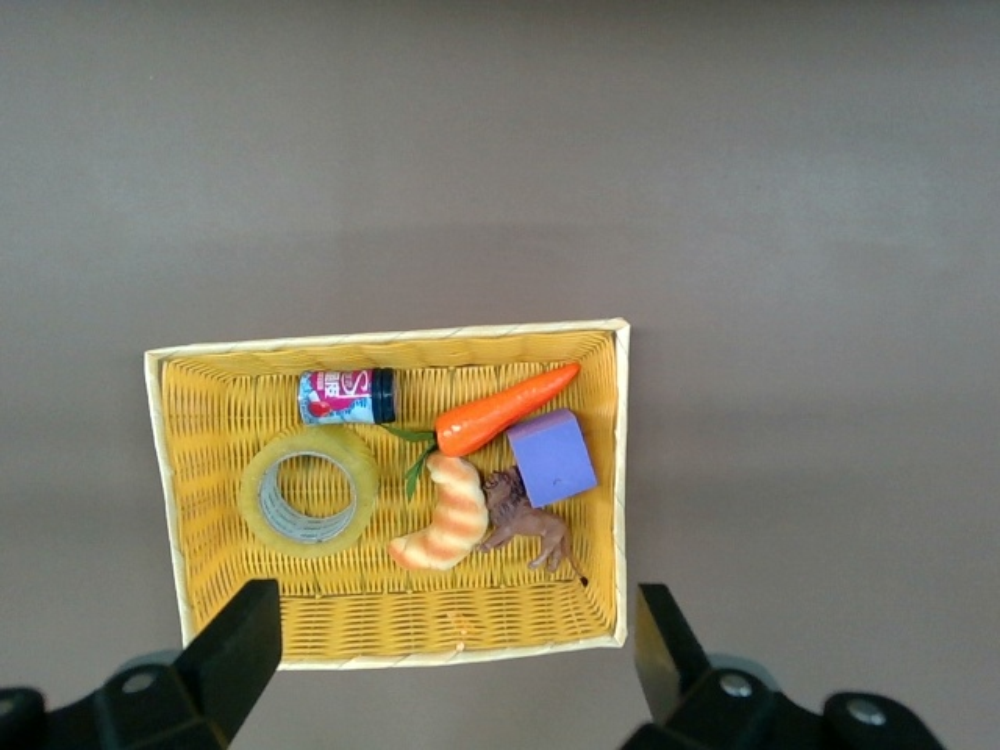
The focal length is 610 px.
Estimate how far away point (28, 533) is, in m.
0.551
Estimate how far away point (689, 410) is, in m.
0.572
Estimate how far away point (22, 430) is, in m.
0.538
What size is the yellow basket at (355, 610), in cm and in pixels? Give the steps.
True size ≈ 38.0 cm
Edges: (168, 513), (623, 486)
Apparent size = sqrt((623 - 168)^2 + (513 - 486)^2) = 456 px
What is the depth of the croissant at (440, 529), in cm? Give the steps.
True size ≈ 10.2 cm
Edges: (423, 567), (470, 465)
Apparent size = sqrt((470 - 423)^2 + (567 - 465)^2) = 112 px
Depth = focal length * true size / apparent size = 610 * 10.2 / 112 = 55.6 cm
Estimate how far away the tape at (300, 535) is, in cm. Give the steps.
True size ≈ 11.4 cm
Edges: (239, 491), (377, 491)
Apparent size = 377 - 239 = 138 px
Depth = focal length * true size / apparent size = 610 * 11.4 / 138 = 50.4 cm
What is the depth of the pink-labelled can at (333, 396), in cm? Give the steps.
True size ≈ 7.8 cm
Edges: (298, 398), (394, 395)
Apparent size = sqrt((394 - 298)^2 + (398 - 395)^2) = 96 px
Depth = focal length * true size / apparent size = 610 * 7.8 / 96 = 49.6 cm
